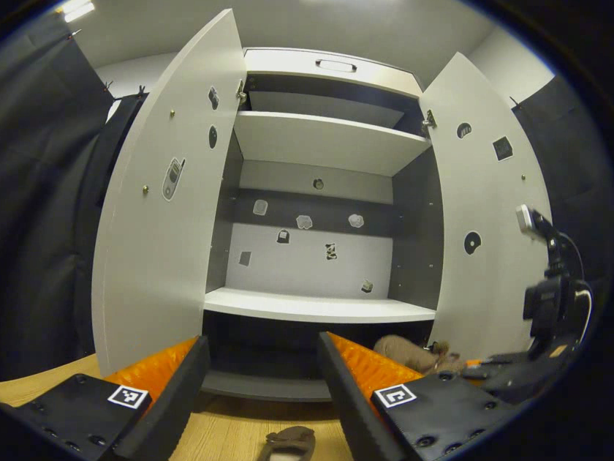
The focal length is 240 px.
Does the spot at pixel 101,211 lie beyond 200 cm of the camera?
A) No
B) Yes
A) No
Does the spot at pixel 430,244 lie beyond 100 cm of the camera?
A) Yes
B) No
B) No
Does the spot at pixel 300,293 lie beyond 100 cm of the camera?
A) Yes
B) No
B) No
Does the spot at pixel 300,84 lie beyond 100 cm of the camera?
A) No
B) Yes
A) No
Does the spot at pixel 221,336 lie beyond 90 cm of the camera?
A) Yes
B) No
B) No
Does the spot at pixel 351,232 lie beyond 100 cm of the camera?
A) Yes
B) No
B) No
